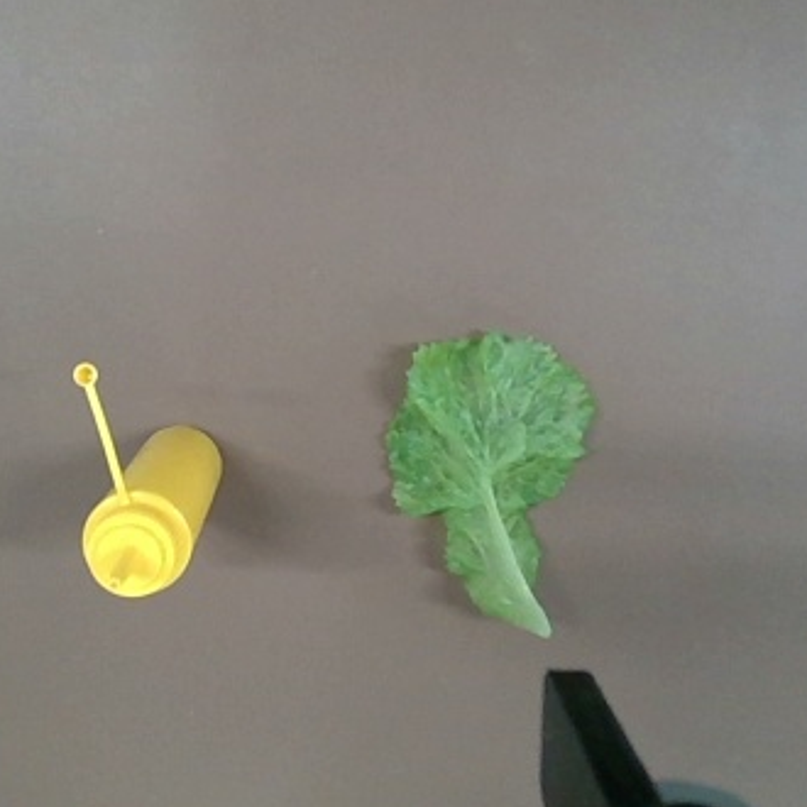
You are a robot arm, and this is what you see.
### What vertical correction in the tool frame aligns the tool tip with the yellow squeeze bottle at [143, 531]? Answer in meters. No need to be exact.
It's 0.05 m down.

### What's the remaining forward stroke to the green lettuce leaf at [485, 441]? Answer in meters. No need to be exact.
Close to 0.36 m.

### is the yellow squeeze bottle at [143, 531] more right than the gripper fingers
No

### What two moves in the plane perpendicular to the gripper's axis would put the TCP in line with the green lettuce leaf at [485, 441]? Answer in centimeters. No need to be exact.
It's 10 cm to the right and 4 cm down in the gripper's frame.

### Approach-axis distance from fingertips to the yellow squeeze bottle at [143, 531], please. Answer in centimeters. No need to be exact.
Estimated 23 cm.

